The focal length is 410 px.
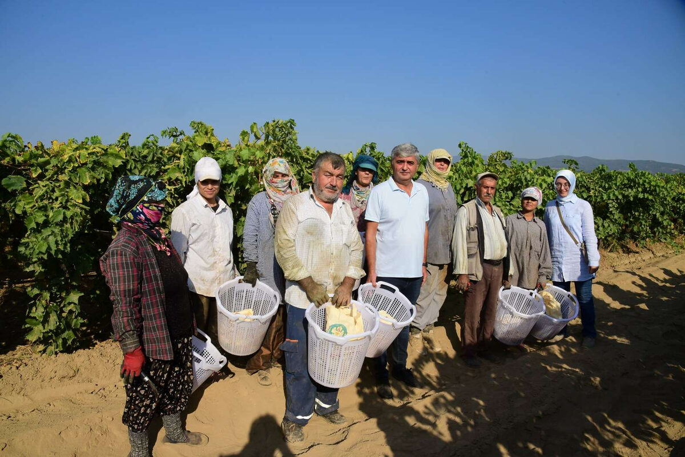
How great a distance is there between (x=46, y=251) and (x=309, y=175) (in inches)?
114

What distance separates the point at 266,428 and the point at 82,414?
1475 millimetres

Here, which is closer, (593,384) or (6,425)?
(6,425)

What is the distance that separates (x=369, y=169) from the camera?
419cm

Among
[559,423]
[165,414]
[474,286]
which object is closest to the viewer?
[165,414]

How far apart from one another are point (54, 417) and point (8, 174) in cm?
213

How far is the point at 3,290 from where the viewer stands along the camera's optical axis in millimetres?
5539

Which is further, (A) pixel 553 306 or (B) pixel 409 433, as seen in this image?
(A) pixel 553 306

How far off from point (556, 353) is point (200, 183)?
171 inches

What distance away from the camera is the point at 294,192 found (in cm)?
386

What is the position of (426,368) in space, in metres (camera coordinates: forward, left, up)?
(4.45, -0.92, -1.53)

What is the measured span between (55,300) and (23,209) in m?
0.96

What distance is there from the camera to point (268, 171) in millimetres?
3693

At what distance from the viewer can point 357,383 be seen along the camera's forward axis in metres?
4.00

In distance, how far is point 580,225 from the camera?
4.91 m

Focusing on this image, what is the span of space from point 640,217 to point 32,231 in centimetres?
1275

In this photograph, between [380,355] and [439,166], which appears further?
[439,166]

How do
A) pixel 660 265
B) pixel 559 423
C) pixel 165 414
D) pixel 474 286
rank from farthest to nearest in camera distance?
pixel 660 265 > pixel 474 286 > pixel 559 423 > pixel 165 414

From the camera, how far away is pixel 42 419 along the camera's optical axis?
326 centimetres

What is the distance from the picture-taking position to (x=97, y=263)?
4316 mm

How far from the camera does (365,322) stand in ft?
10.2

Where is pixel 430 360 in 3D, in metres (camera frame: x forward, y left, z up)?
(4.61, -1.00, -1.50)

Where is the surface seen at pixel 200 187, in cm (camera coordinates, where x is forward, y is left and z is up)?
(343, 120, 35)
